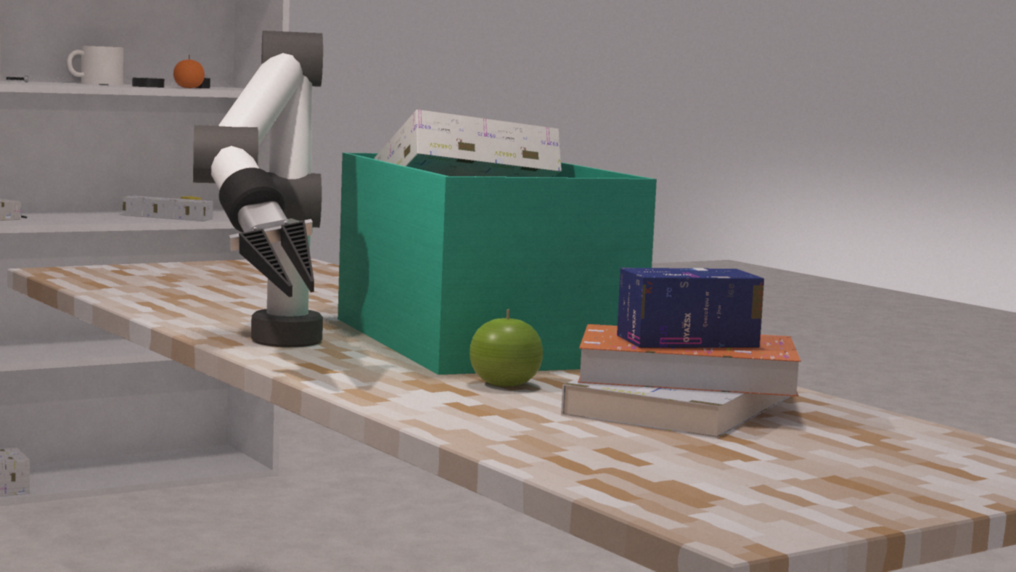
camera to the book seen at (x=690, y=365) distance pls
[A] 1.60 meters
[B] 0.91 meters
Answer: A
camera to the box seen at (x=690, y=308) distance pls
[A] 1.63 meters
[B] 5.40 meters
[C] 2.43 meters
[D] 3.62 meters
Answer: A
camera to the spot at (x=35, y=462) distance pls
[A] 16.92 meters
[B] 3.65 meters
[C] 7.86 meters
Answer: B
